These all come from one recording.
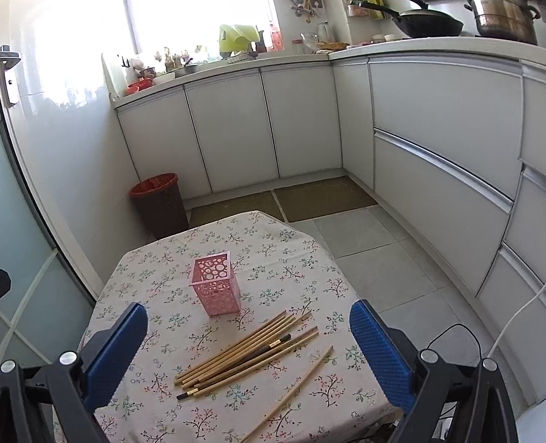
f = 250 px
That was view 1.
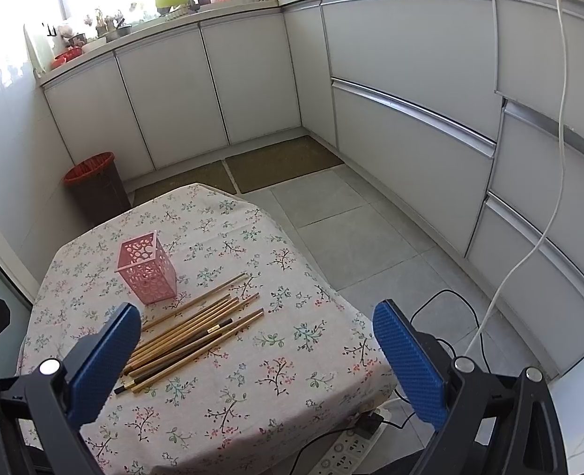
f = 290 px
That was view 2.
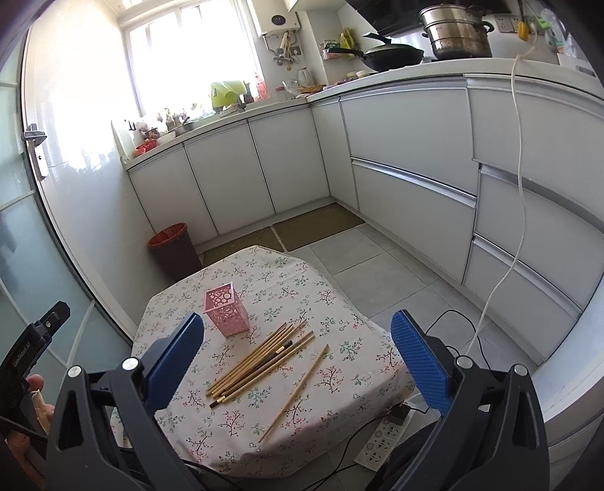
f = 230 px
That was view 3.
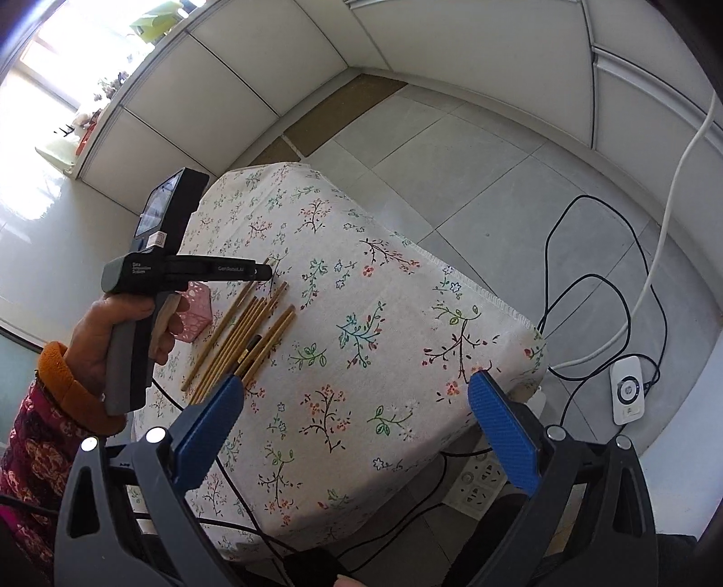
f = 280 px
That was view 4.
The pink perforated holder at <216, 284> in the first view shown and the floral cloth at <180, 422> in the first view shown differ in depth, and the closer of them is the floral cloth.
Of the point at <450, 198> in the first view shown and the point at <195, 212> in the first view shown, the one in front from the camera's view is the point at <450, 198> in the first view shown.
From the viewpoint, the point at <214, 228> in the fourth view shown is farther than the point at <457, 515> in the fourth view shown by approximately 0.158 metres.
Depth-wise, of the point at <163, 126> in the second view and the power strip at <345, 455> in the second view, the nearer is the power strip at <345, 455> in the second view.
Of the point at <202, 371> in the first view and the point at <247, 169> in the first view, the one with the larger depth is the point at <247, 169> in the first view.
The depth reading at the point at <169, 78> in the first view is 1.245 metres.
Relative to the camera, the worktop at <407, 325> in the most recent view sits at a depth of 0.203 metres.
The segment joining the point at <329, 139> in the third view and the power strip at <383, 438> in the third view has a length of 1.352 metres.
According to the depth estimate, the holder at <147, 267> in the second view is 0.415 metres from the camera.
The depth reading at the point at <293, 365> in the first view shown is 0.357 metres.
